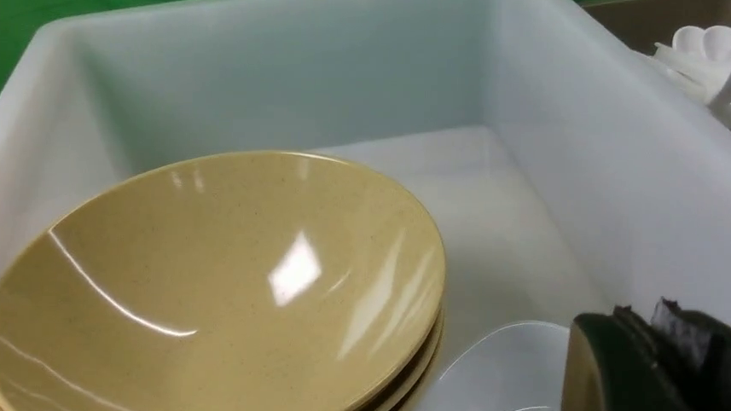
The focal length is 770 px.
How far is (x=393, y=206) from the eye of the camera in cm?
42.5

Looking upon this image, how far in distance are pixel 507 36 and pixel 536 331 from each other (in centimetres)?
31.3

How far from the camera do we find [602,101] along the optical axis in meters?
0.474

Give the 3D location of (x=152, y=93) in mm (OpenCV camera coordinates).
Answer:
(-182, -96, 651)

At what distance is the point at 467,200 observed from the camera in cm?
61.2

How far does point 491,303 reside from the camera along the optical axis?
0.511 meters

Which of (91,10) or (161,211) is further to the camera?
(91,10)

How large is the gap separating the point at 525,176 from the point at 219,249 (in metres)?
0.278

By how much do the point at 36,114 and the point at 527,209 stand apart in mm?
361

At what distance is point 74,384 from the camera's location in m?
0.373

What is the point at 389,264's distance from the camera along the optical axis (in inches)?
16.35

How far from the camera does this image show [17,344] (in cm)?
36.5

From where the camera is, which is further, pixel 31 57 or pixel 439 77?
pixel 439 77

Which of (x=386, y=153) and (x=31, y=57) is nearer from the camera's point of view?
(x=31, y=57)

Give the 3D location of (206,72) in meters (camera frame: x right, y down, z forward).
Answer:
(-0.135, -0.114, 0.648)

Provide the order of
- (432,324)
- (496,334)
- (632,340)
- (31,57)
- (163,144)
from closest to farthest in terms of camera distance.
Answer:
1. (632,340)
2. (432,324)
3. (496,334)
4. (31,57)
5. (163,144)

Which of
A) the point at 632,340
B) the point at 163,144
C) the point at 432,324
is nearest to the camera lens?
the point at 632,340

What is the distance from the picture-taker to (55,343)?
1.265 ft

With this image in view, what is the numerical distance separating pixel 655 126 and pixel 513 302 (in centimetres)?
15.3

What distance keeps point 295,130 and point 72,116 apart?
193 millimetres

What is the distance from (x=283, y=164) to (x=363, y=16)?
22.8cm

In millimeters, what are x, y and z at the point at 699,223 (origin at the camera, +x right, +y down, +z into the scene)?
(164, 9, 385)

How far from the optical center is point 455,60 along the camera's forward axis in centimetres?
67.1
